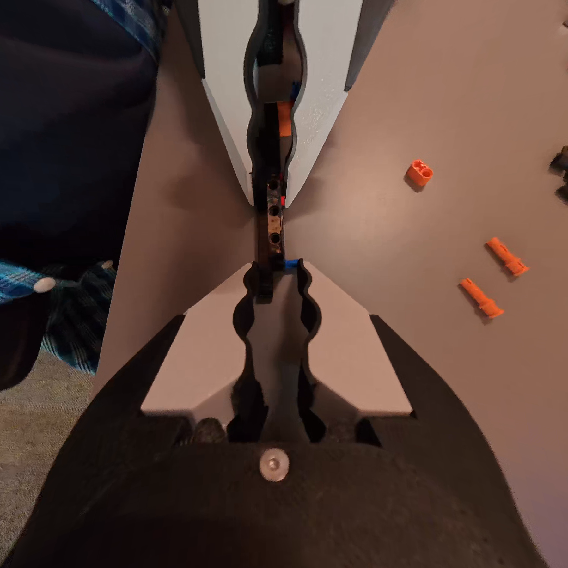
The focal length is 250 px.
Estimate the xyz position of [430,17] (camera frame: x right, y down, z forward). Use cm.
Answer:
(11.1, -20.3, 20.1)

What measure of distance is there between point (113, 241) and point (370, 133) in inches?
8.24

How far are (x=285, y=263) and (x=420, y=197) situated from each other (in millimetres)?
97

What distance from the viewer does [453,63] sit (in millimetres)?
190

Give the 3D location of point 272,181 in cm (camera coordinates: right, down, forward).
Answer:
(-0.7, -6.0, 14.9)

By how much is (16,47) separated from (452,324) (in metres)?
0.251

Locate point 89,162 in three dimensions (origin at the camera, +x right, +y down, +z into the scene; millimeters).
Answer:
(-118, -73, 152)

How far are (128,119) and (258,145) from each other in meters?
0.088

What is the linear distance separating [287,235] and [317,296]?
70mm

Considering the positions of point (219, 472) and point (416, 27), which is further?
point (416, 27)

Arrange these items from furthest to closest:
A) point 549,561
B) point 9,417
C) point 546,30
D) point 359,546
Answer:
1. point 9,417
2. point 546,30
3. point 549,561
4. point 359,546

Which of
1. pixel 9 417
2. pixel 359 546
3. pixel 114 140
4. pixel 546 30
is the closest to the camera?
pixel 359 546

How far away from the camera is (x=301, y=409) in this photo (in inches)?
5.33

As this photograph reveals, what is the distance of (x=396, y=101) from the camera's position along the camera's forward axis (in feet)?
0.603

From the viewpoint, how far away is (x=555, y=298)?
146mm

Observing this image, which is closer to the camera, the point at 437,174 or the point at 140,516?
the point at 140,516

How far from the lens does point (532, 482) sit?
0.125 metres

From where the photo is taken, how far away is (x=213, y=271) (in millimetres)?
158

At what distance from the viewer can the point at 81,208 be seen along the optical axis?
6.29 inches

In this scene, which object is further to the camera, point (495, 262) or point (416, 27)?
point (416, 27)

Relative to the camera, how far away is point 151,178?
0.176 meters

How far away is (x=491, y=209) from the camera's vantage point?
16.1cm

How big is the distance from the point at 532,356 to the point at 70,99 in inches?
11.08
